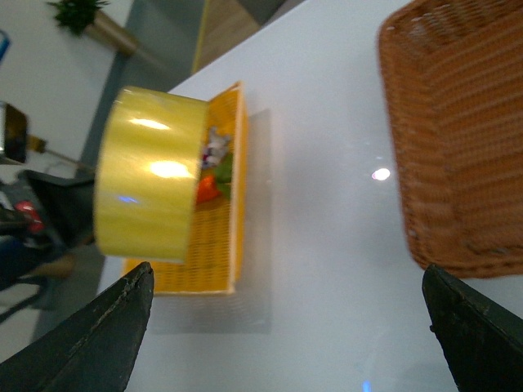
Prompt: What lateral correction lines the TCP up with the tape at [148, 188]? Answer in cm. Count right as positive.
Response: -6.4

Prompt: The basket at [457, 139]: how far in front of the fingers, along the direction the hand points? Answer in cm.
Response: 27.3

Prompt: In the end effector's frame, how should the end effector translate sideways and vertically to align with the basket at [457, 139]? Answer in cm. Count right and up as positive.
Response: [21.1, -5.3]

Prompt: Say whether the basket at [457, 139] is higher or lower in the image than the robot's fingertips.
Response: higher

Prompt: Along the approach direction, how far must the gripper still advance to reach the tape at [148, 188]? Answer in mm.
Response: 66

